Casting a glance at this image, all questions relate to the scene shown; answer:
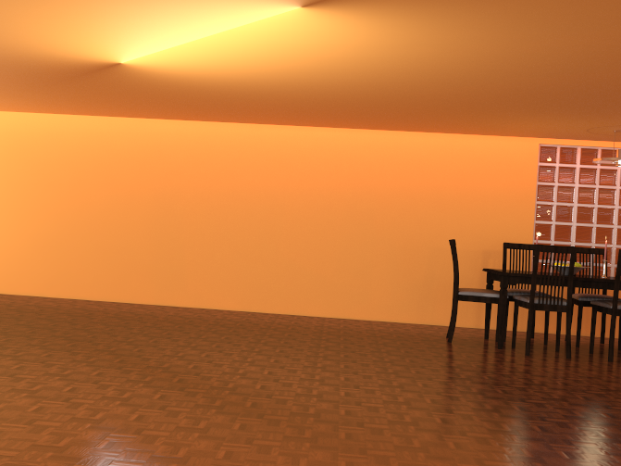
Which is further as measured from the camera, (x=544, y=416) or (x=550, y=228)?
(x=550, y=228)

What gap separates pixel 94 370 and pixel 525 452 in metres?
2.20

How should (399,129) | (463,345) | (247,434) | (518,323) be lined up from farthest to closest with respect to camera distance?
(518,323) > (399,129) > (463,345) > (247,434)

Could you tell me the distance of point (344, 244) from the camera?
302 inches

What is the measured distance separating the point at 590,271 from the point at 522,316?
731 mm

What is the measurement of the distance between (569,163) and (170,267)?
3799mm

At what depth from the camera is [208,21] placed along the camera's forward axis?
12.2ft

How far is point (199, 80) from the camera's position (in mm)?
5229

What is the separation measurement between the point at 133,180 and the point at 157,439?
5076mm

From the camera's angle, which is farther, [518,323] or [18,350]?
[518,323]

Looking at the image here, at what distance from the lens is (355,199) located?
767 cm

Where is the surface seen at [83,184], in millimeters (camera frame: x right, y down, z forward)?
(-2177, -462, 7765)

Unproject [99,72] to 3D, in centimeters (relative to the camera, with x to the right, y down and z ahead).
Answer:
(-134, -102, 515)

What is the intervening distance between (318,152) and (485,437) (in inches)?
182

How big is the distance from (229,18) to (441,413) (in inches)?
79.7

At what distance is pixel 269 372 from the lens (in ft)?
14.8

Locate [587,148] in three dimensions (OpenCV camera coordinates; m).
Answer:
(2.50, -0.76, 7.61)

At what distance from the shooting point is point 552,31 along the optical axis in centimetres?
361

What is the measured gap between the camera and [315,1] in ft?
10.9

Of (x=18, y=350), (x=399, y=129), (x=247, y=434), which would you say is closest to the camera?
(x=247, y=434)

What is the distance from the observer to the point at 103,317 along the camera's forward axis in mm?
6498

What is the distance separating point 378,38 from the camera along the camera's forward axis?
3.88m

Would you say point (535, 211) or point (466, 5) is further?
point (535, 211)
